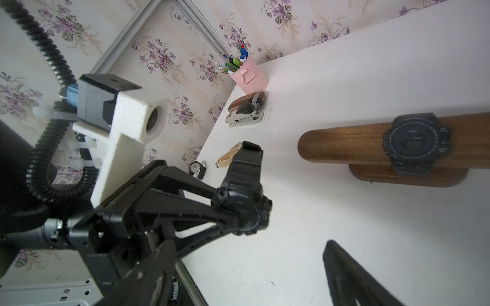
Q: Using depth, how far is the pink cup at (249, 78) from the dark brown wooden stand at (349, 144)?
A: Approx. 40.7 centimetres
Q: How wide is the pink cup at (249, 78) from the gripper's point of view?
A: Approx. 10.8 centimetres
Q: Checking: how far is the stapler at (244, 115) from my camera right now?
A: Approx. 55.1 centimetres
